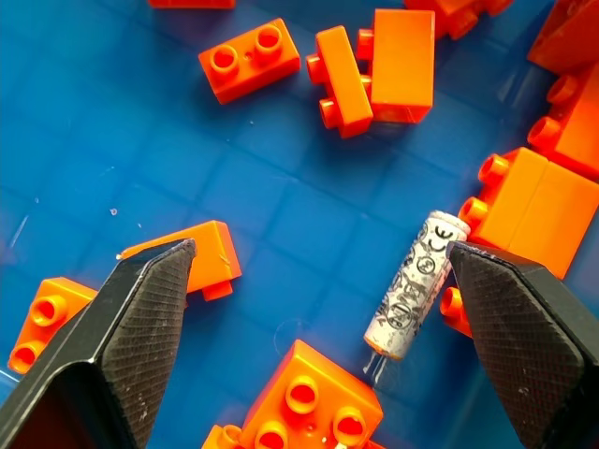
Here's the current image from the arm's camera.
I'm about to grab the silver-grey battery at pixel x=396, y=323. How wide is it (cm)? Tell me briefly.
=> 1.4 centimetres wide.
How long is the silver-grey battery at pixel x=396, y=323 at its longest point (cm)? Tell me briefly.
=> It's 5.1 centimetres long.
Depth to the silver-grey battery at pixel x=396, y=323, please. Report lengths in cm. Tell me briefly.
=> That's 12.1 centimetres.
